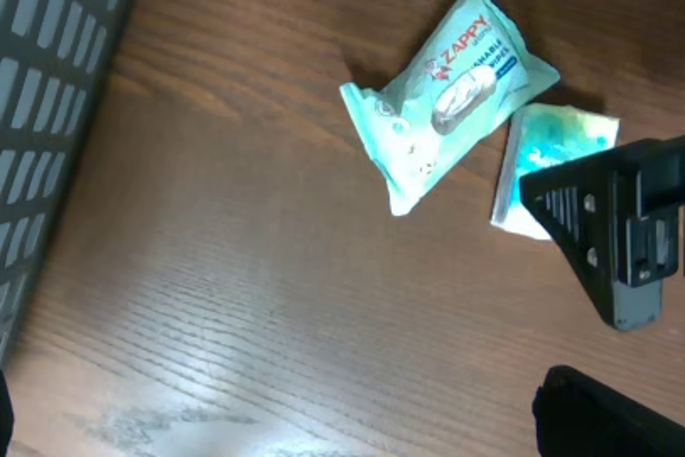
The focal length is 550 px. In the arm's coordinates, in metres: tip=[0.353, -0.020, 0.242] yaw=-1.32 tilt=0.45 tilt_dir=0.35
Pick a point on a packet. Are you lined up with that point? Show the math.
Packet: at (474, 76)
Spot straight below the gripper: (286, 256)
Gap right in the image ~ 0.102 m
Gap up in the image ~ 0.104 m
Image right, in the arm's axes = (cos(yaw), sin(yaw)) = (cos(-1.32), sin(-1.32)) = (0.248, -0.969)
Image up, in the arm's axes = (-sin(yaw), cos(yaw)) = (0.969, 0.248)
Move = gap right * image right + gap up * image up = 0.102 * (0.248, -0.969) + 0.104 * (0.969, 0.248) = (0.126, -0.073) m
Target = tip + move = (0.353, -0.020) + (0.126, -0.073) = (0.479, -0.093) m
Length of the move = sqrt(0.126**2 + (-0.073)**2) = 0.146 m
Lined up (within 0.02 m)? 0.146 >= 0.02, so no
